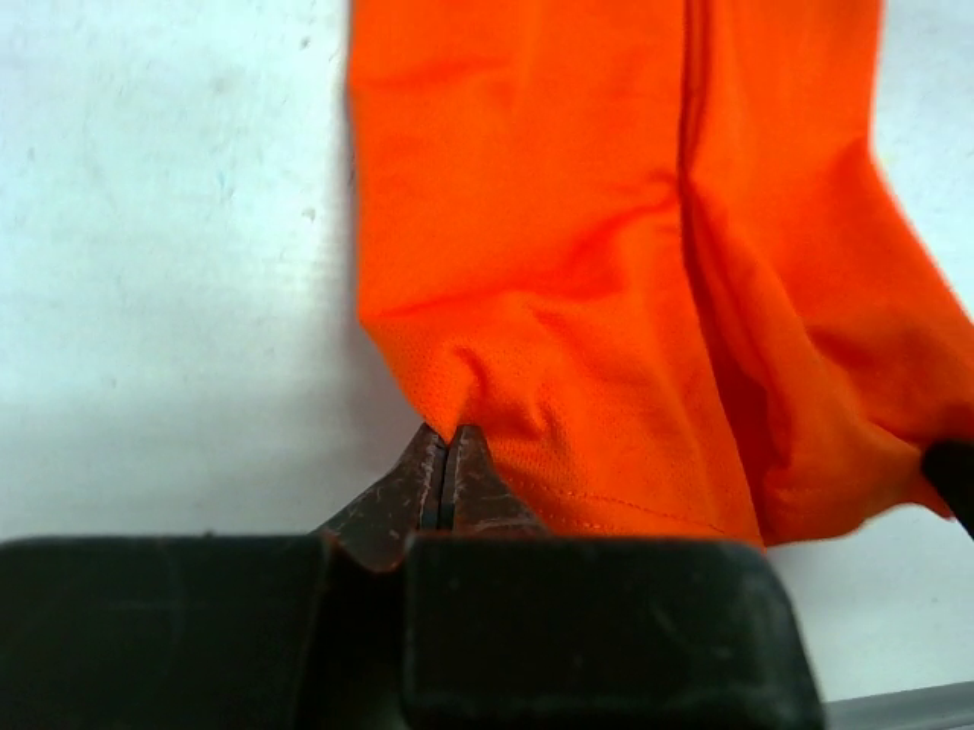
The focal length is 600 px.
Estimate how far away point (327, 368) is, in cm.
19.6
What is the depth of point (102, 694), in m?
0.030
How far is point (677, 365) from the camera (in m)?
0.203
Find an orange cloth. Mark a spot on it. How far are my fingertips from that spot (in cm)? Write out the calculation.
Where the fingertips would meet: pixel (453, 438), depth ≈ 14.9 cm
Orange cloth: pixel (644, 265), depth ≈ 21.2 cm
Ahead = object depth - fingertip depth = 21.2 - 14.9 = 6.3 cm
Right of the fingertips ≈ 6.5 cm
Down from the fingertips ≈ -5.4 cm
Distance = √(ahead² + right² + down²) = √(6.3² + 6.5² + (-5.4)²) = 10.5 cm
